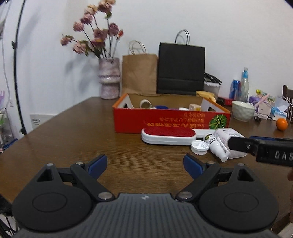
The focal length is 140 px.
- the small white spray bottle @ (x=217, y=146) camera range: 26.1 cm
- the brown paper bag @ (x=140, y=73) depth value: 74.1 cm
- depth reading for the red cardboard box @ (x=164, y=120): 34.5 cm
